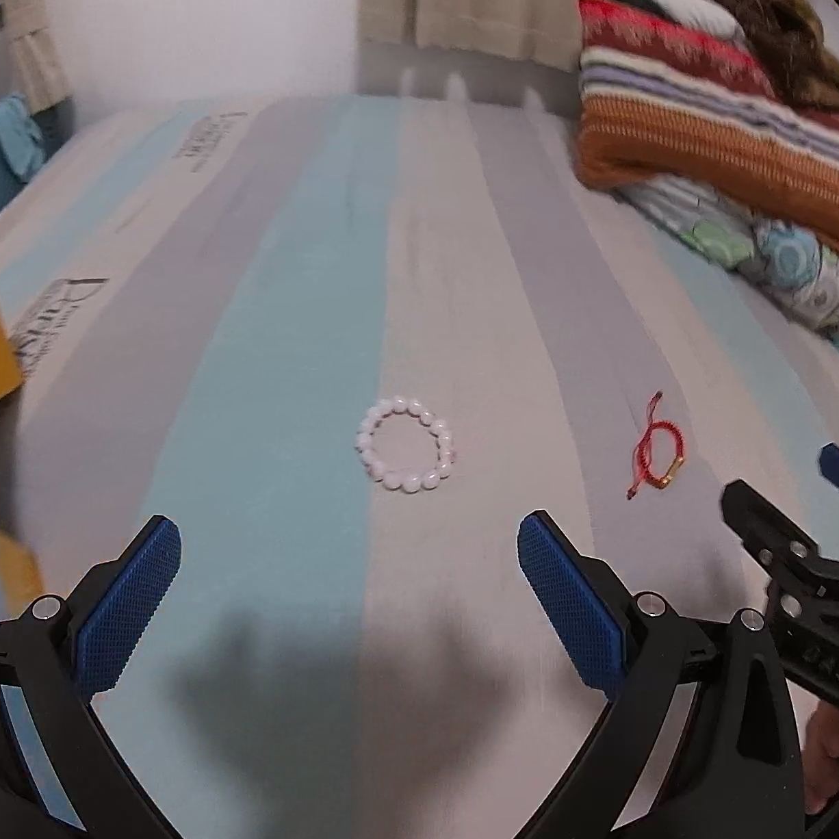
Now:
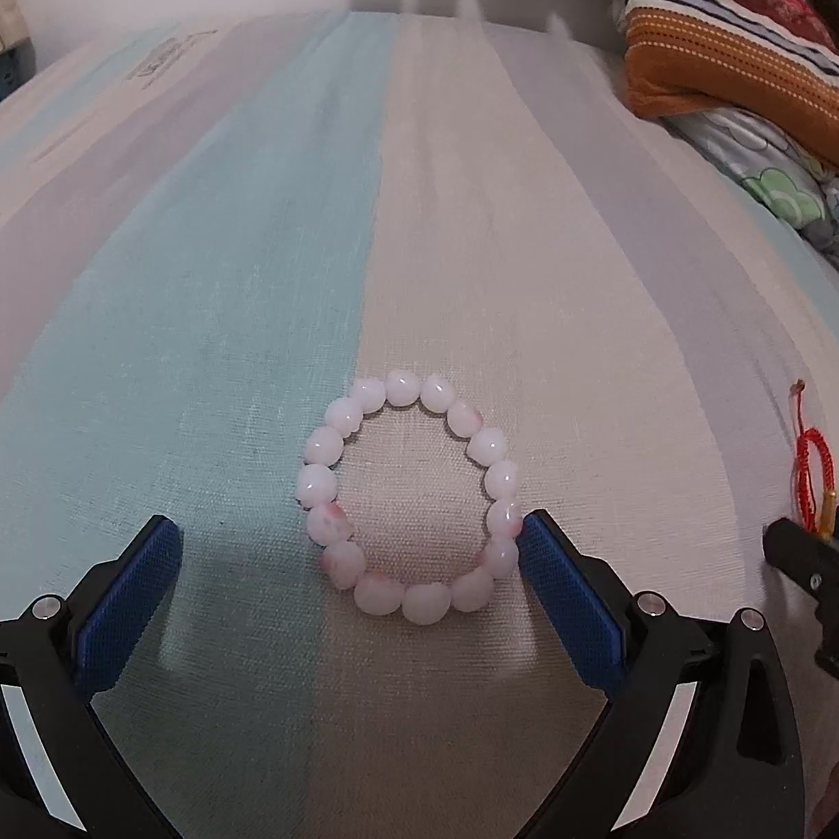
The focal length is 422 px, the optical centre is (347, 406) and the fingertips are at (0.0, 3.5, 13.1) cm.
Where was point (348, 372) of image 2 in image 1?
[375, 396]
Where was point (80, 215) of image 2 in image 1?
[192, 290]
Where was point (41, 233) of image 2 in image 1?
[163, 300]
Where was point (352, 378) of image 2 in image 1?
[376, 399]
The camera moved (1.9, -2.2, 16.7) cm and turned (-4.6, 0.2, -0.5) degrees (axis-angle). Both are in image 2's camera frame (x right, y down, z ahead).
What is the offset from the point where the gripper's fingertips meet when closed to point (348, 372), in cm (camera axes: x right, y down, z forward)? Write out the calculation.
In image 1: (375, 396)
Lens distortion: small
Without the rotation = (375, 396) rotated by (4.6, -0.2, 0.5) degrees = (374, 362)
Disparity in x = 374 − 348 = 26 px
Pixels from centre = 374 − 347 = 27 px
Depth = (focal length × move right − pixels from centre × move ahead) ÷ disparity = (422 × 1.9 − 27 × 16.7) ÷ 26 = (801.8 − 450.9) ÷ 26 = 350.9 ÷ 26 = 13.5 cm
Right of the camera = (x − centre x) × depth ÷ focal length = (348 − 347) × 13.5 ÷ 422 = 0.0 cm
Down from the camera = (y − centre y) × depth ÷ focal length = (372 − 406) × 13.5 ÷ 422 = -1.1 cm
From the fingertips = (right, down, depth) − fingertips = (0.0, -1.1, 13.5) − (0.0, 3.5, 13.1) = (0.0, -4.6, 0.4) cm
Would the fingertips close on that exact spot? no
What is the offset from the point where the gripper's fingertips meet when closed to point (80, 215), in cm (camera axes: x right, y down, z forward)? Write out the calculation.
In image 1: (192, 290)
Lens distortion: too large to triangulate
Depth ≈ 21.6 cm
Right of the camera ≈ -17.6 cm
Down from the camera ≈ -12.6 cm
From the fingertips = (right, down, depth) − fingertips = (-17.6, -12.6, 21.6) − (0.0, 3.5, 13.1) = (-17.6, -16.1, 8.5) cm
Would the fingertips close on that exact spot? no
